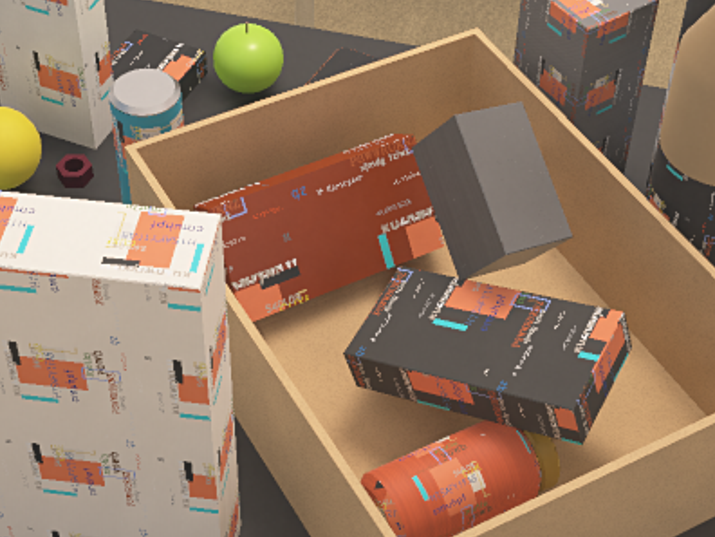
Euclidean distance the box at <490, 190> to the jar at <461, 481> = 192 mm
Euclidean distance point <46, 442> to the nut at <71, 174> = 393 mm
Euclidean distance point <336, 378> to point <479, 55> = 289 mm
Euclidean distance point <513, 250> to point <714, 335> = 156 mm
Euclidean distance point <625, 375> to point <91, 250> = 471 mm
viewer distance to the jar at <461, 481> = 943 mm
